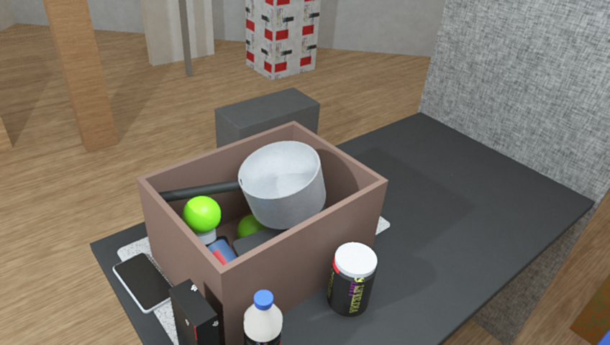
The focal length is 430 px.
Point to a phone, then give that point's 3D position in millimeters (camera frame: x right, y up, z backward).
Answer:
(144, 282), at (-334, -228, -883)

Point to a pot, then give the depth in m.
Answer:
[272,180], 0.976 m

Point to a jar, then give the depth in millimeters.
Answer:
(352, 279), 792 millimeters

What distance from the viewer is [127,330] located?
63.63 inches

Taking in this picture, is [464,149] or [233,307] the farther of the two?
[464,149]

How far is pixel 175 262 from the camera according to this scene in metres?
0.818

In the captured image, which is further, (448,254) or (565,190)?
(565,190)

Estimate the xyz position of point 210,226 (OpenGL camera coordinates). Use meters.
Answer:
(-0.184, -0.106, -0.828)

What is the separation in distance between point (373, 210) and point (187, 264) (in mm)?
389

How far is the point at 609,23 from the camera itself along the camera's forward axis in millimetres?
1073

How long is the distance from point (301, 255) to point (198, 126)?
225.0 centimetres

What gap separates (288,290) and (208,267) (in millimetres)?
199

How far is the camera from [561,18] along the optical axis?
3.781 ft

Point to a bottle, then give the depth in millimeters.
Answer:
(262, 321), 673 millimeters

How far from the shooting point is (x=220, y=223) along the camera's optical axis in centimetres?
103.3

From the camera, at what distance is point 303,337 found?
2.678ft

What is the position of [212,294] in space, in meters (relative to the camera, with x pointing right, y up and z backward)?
(-0.155, -0.204, -0.714)

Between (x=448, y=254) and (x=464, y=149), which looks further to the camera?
(x=464, y=149)

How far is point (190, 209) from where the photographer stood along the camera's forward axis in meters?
0.815

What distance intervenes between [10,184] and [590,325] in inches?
110.26

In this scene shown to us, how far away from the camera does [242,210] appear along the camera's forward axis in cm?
106.4
